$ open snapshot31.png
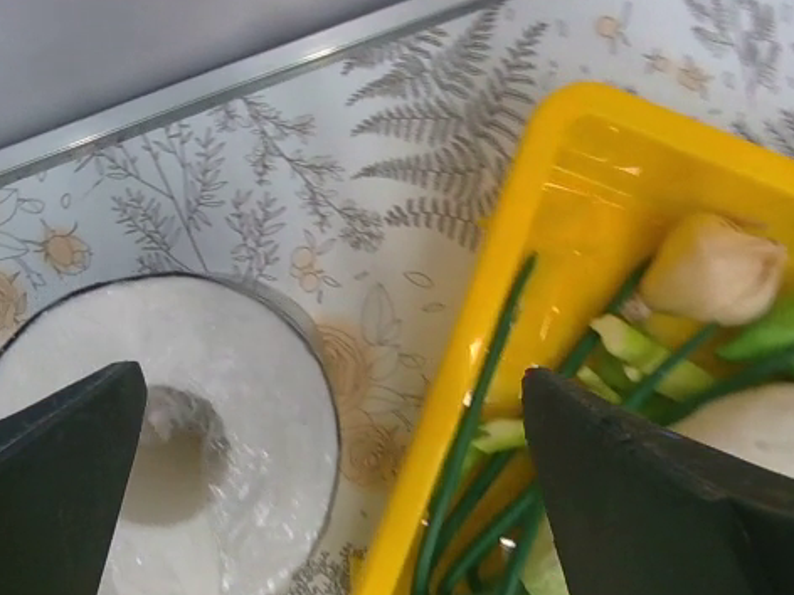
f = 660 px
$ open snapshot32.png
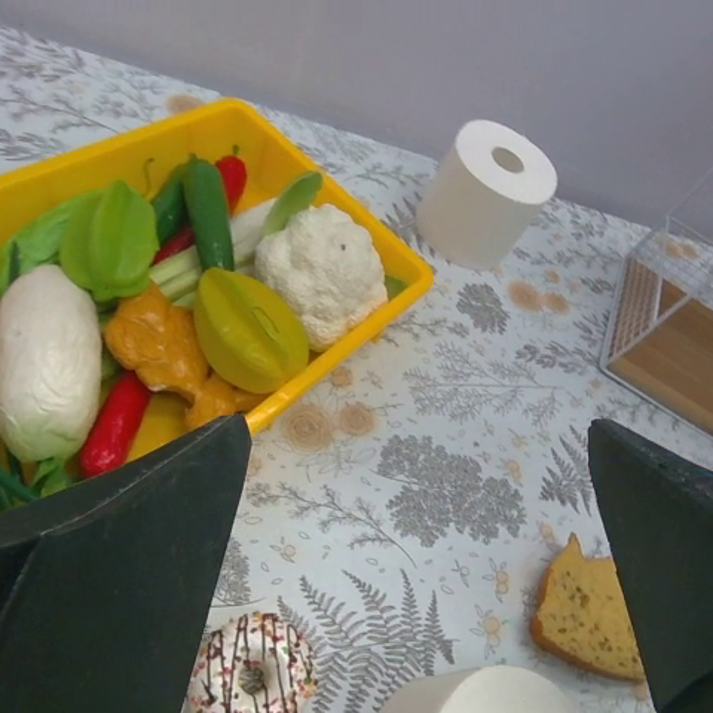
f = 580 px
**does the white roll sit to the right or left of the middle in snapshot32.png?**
Right

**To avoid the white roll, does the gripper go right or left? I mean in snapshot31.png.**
Right

